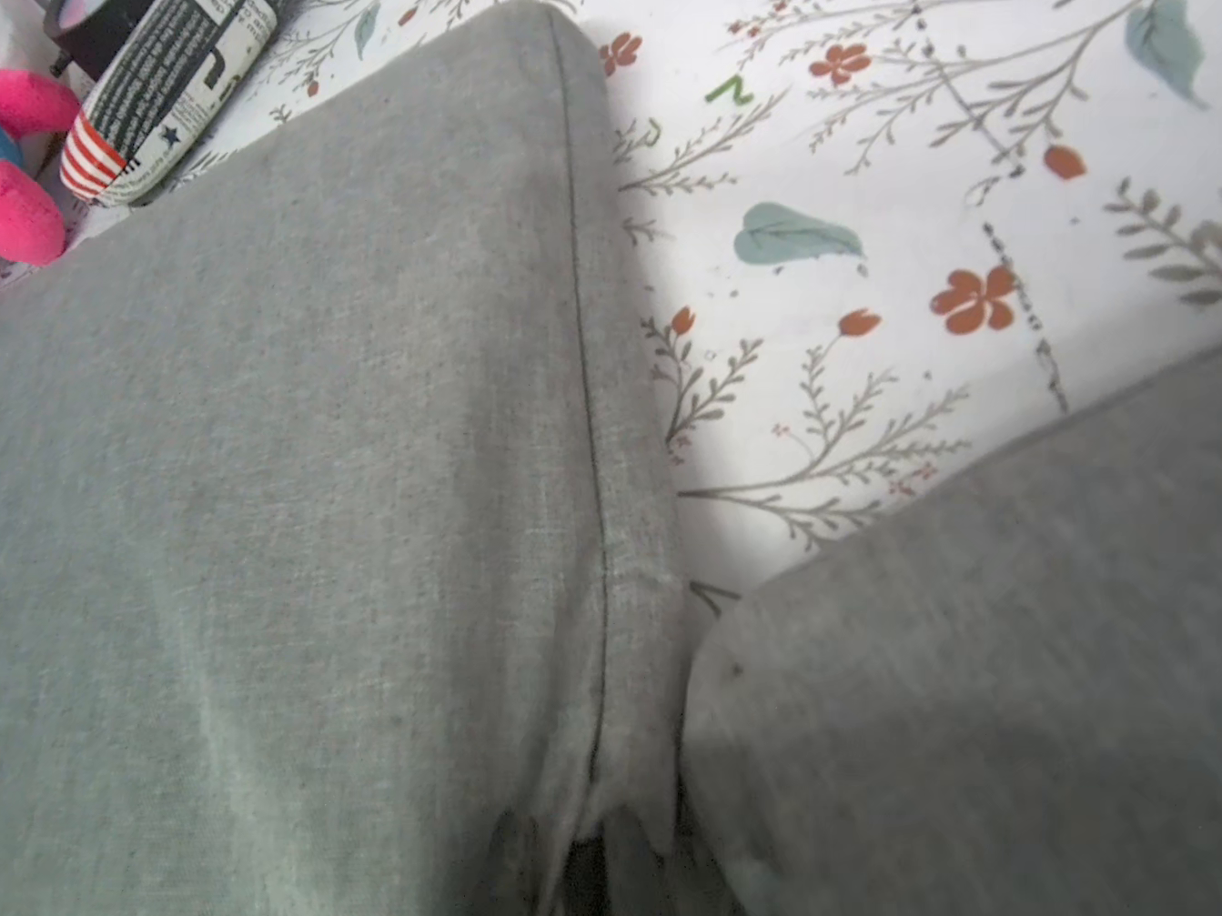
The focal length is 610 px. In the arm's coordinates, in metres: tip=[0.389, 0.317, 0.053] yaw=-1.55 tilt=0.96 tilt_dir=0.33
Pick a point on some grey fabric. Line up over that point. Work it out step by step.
Grey fabric: at (221, 594)
Spot straight below the gripper: (580, 857)
Gap right in the picture ≈ -0.075 m
Gap up in the picture ≈ 0.046 m
Picture right, in the arm's axes = (cos(yaw), sin(yaw)) = (cos(-1.55), sin(-1.55)) = (0.021, -1.000)
Picture up, in the arm's axes = (-sin(yaw), cos(yaw)) = (1.000, 0.021)
Move = gap right × picture right + gap up × picture up = -0.075 × (0.021, -1.000) + 0.046 × (1.000, 0.021) = (0.044, 0.076) m
Goal = tip + move = (0.389, 0.317) + (0.044, 0.076) = (0.433, 0.393) m
Distance to move = √(0.044² + 0.076²) = 0.088 m
Already lined up (within 0.02 m)? 0.088 ≥ 0.02, so no
